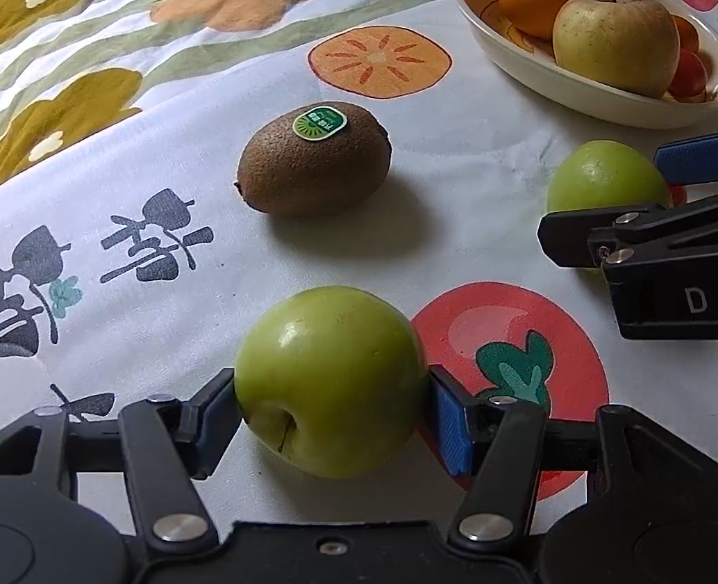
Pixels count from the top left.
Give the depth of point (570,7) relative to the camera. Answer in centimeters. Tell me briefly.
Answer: The range from the camera to point (570,7) is 22.2cm.
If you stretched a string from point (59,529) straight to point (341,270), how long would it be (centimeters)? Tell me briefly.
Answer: Between point (59,529) and point (341,270), the distance is 15.6cm.
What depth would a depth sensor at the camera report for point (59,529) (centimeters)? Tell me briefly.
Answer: The range from the camera to point (59,529) is 5.6cm.
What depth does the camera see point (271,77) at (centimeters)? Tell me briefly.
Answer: From the viewpoint of this photo, point (271,77) is 27.8cm away.
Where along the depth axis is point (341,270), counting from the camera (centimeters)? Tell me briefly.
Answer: The camera depth at point (341,270) is 20.3cm.
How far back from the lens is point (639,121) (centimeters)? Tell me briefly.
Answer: The distance between the lens and point (639,121) is 23.2cm.
